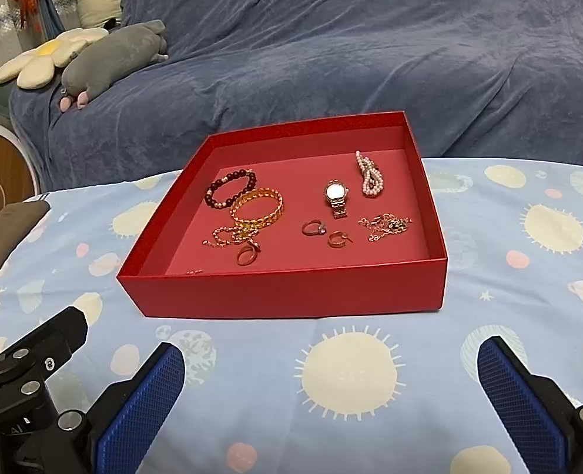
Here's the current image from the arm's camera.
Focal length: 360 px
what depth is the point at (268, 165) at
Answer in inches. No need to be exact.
17
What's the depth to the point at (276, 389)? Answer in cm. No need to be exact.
22
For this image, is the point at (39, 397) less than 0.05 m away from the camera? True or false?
false
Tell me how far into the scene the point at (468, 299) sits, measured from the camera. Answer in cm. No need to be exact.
24
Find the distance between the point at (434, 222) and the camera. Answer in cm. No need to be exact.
24
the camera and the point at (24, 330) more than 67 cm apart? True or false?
false
